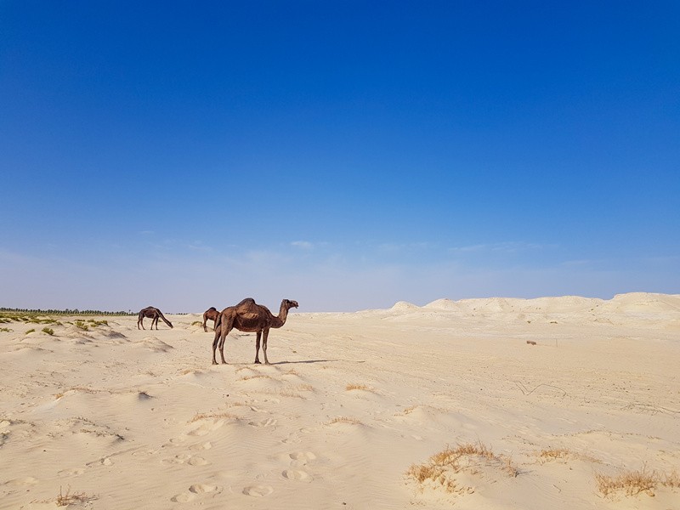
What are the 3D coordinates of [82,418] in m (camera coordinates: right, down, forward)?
(-5.83, 3.71, 8.89)

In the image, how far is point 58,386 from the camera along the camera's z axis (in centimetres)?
1354

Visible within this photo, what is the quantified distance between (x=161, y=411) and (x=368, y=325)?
51.3m

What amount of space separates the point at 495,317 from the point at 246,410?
6176 cm

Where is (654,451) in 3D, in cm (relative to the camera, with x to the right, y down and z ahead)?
(648, 406, 809)

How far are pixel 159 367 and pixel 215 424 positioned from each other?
36.3 feet

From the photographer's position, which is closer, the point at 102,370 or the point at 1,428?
the point at 1,428

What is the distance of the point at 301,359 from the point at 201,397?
415 inches

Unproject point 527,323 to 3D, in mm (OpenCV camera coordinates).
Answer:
(24540, 8959, 51375)

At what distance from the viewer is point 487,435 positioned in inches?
356

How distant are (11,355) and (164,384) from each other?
979 cm

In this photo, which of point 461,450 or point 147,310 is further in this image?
point 147,310

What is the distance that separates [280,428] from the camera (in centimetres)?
869

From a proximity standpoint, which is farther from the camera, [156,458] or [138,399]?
[138,399]

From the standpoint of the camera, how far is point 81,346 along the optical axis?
70.9 ft

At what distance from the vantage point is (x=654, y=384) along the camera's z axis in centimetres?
1733

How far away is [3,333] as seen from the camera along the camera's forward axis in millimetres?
25672

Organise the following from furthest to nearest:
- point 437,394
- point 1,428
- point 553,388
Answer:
point 553,388
point 437,394
point 1,428

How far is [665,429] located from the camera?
34.5 ft

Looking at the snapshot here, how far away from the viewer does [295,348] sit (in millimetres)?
28281

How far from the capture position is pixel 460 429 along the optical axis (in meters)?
9.29

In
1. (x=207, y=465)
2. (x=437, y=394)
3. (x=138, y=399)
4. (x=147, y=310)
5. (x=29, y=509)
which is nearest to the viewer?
(x=29, y=509)

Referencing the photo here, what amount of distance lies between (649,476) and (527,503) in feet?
7.20
